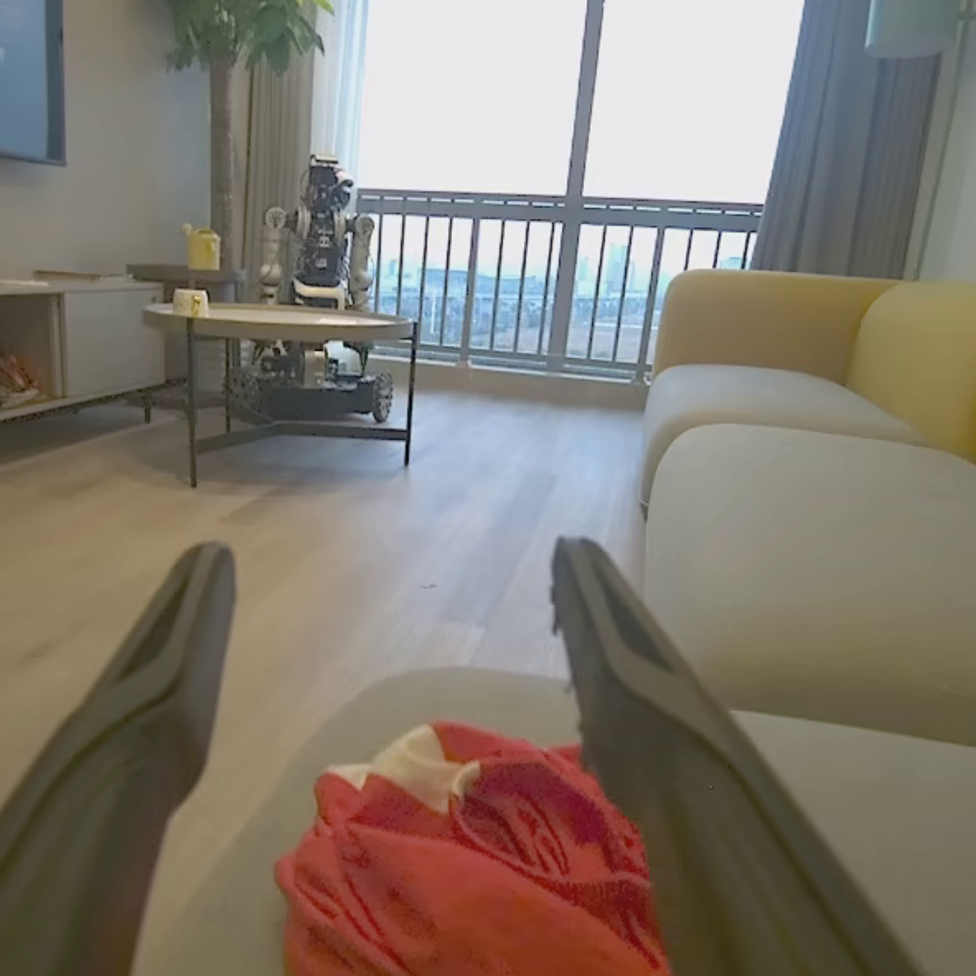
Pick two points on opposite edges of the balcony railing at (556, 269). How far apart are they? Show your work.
True size ≈ 85.1 cm
Edges: (552, 370), (559, 197)
Size in pixels = sqrt((559 - 552)^2 + (370 - 197)^2) = 173 px
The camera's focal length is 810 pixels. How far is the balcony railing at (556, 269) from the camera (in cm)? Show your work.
Depth = focal length * true size / size in pixels = 810 * 85.1 / 173 = 398.4 cm
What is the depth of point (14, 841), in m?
0.06
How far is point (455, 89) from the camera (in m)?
4.01
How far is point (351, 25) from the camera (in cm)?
392.4
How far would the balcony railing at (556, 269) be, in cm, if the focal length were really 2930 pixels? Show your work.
Depth = focal length * true size / size in pixels = 2930 * 85.1 / 173 = 1441.3 cm
